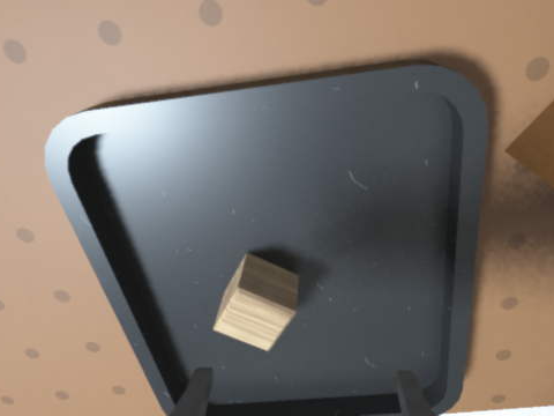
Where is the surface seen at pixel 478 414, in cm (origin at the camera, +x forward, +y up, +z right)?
(21.1, -11.9, 11.7)

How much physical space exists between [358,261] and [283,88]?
0.083m

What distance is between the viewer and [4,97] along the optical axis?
0.145m

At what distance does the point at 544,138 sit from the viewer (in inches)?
4.81

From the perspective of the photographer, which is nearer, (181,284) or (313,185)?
(313,185)

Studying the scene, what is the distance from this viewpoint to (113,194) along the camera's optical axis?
0.157m

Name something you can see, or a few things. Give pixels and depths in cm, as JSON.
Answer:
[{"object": "cube", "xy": [257, 303], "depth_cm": 14.5}, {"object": "tray", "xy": [297, 210], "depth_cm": 15.4}]

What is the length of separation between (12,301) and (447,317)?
21.0 cm

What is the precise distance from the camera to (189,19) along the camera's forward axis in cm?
12.6

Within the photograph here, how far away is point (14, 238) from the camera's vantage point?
17.6 cm

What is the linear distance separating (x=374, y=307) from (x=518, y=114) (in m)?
0.101

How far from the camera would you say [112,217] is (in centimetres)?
16.3

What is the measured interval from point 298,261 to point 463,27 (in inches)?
4.25

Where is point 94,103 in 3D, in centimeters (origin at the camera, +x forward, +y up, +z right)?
(14.3, 3.8, -6.7)

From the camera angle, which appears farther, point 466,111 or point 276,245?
point 276,245

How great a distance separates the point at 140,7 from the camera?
0.414ft

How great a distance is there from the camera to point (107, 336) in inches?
7.94

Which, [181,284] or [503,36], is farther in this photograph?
[181,284]
